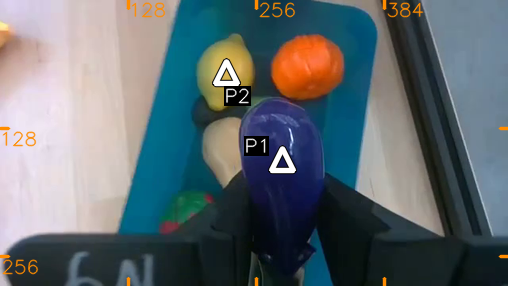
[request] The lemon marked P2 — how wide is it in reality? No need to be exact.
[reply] 5 cm
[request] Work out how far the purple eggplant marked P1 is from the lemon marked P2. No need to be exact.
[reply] 12 cm
